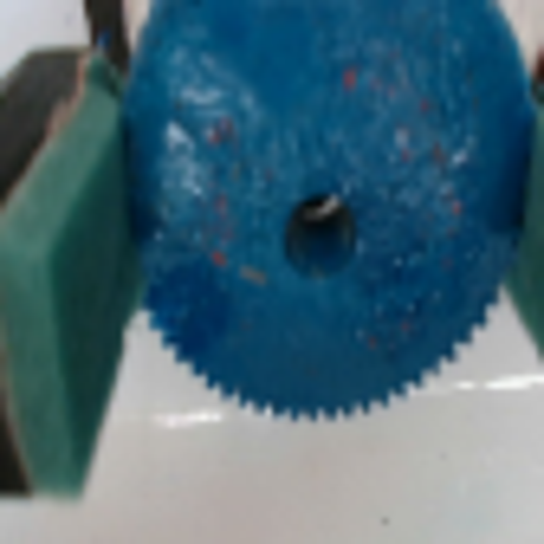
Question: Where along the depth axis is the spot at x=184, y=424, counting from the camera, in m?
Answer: ~0.400 metres

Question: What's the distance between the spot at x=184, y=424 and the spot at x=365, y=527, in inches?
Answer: ~7.6 inches

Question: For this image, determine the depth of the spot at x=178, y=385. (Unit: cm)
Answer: ~39.0 centimetres

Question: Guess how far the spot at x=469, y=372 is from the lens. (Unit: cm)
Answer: ~38.1 centimetres

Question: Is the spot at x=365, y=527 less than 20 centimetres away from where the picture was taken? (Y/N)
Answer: N

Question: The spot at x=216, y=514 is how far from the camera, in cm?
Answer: ~41.5 centimetres

